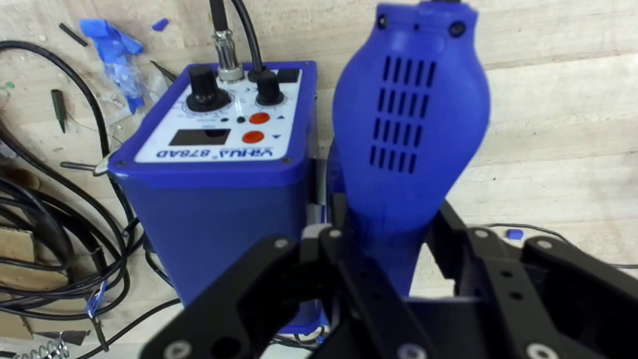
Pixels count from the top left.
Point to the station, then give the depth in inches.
(214, 224), 8 inches
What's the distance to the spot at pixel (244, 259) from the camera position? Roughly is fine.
4 inches.
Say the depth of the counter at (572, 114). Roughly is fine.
12 inches.
